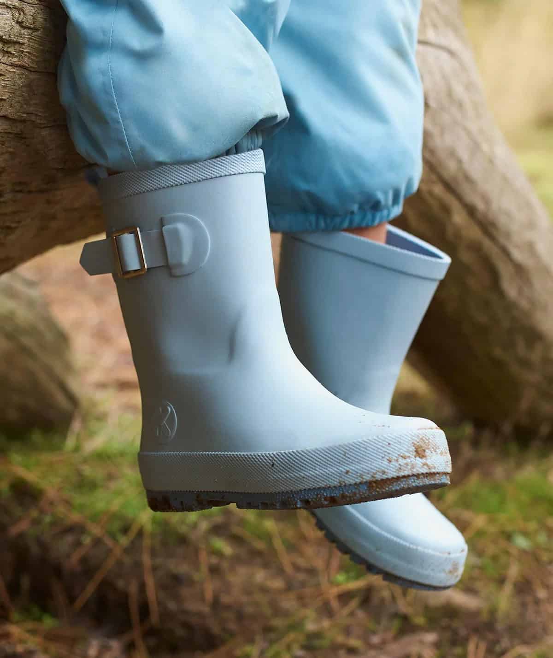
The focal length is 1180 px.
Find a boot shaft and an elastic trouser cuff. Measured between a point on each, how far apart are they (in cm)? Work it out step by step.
Boot shaft: at (200, 292), depth ≈ 66.0 cm
Elastic trouser cuff: at (330, 220), depth ≈ 72.9 cm
Difference across the image ≈ 8.9 cm
Depth difference = 72.9 - 66.0 = 6.9 cm
Distance = √(difference across the image² + depth difference²) = √(8.9² + 6.9²) = 11.3 cm
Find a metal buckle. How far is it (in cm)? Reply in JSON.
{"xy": [139, 249], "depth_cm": 66.0}
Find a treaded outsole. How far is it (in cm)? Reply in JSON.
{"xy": [296, 496], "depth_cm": 64.1}
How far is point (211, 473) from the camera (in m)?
0.663
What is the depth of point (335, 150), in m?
0.691
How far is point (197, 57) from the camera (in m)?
0.616
